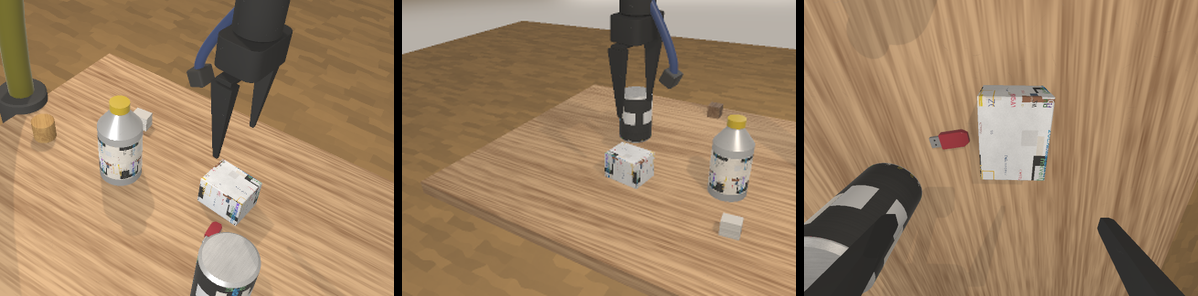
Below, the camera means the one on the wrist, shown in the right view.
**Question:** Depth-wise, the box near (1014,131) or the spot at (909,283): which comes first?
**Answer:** The box near (1014,131) is the nearer one.

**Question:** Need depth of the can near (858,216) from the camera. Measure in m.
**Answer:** Maybe 0.163 m.

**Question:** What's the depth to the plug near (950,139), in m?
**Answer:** It's 0.209 m away.

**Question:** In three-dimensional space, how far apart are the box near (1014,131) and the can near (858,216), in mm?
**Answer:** The distance is about 146 mm.

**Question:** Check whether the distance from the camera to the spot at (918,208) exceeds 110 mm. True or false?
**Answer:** True.

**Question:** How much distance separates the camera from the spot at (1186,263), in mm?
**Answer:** Close to 1660 mm.

